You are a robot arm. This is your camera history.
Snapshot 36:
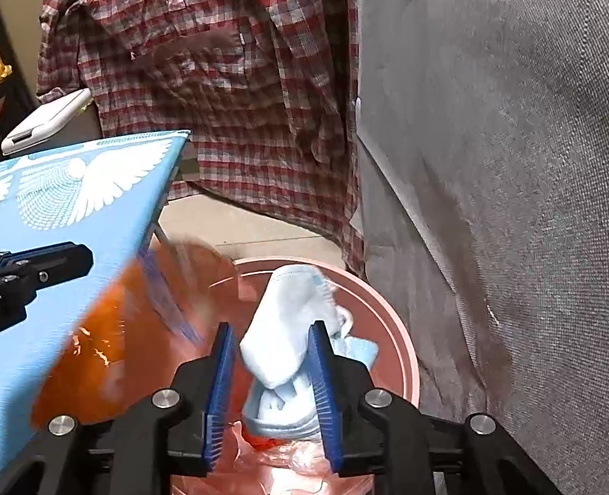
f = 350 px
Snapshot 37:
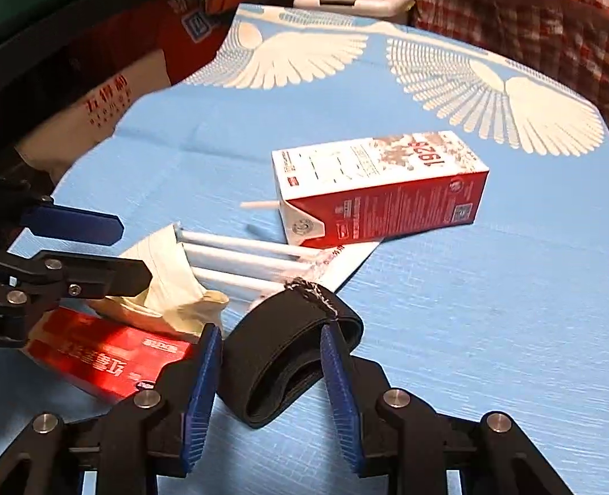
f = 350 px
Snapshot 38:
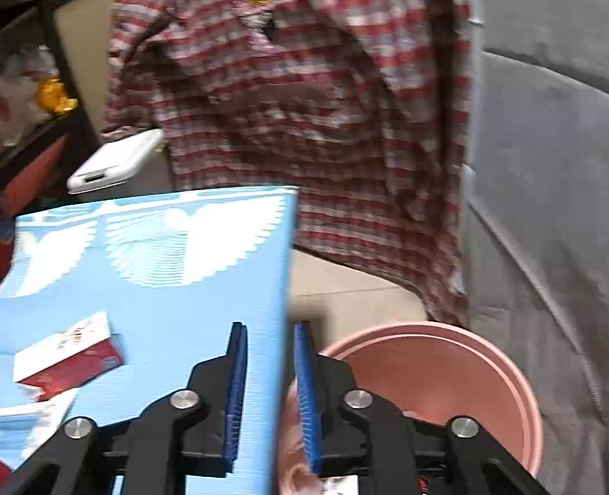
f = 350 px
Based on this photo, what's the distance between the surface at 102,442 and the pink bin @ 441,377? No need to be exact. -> 39 cm
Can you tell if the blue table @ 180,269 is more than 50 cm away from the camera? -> Nope
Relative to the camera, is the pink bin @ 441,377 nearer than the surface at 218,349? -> Nope
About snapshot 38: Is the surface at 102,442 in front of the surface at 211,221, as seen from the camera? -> Yep
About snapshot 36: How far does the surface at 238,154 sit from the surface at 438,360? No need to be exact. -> 63 cm
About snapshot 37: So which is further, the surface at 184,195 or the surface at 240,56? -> The surface at 240,56
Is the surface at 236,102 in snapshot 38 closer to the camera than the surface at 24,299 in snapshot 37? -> Nope
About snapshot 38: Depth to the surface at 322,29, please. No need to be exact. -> 50 cm
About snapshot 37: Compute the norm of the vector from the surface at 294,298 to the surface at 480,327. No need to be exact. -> 9 cm
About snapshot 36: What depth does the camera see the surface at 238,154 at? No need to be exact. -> 74 cm
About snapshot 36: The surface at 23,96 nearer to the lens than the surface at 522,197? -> Nope
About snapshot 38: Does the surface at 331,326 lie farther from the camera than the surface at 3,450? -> Yep
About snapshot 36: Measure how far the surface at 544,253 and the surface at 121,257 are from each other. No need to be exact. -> 31 cm
